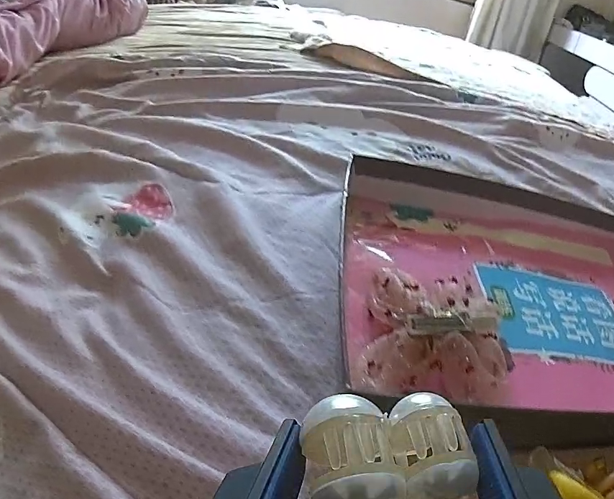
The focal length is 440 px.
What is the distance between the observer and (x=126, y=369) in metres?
0.20

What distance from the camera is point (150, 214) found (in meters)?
0.31

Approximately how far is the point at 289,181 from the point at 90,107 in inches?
12.16

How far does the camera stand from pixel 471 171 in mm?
447

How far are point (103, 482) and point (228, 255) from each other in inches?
6.44

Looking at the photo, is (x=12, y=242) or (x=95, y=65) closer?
(x=12, y=242)

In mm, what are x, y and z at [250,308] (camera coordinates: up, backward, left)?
(-32, -243, 32)

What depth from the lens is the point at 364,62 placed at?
2.572ft

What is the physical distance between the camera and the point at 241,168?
1.262 feet

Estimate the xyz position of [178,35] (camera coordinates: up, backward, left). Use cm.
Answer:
(53.1, -97.3, 33.0)

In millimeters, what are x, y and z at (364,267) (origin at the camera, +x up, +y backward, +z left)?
(-11, -286, -37)

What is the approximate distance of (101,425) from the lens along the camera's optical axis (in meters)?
0.16

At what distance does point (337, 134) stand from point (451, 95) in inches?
11.93

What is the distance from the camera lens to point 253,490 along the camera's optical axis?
82 mm

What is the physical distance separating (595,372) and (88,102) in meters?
0.61

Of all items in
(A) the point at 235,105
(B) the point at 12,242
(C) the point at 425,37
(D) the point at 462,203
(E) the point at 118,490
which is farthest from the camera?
(C) the point at 425,37

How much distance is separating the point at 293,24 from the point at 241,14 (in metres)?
0.26

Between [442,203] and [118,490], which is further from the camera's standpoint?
[442,203]

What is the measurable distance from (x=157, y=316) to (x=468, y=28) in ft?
9.53

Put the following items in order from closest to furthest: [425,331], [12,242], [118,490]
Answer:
[118,490] < [425,331] < [12,242]

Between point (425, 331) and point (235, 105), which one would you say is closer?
point (425, 331)

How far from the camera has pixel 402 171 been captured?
35.0cm

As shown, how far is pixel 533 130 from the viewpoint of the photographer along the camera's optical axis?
59.8 cm
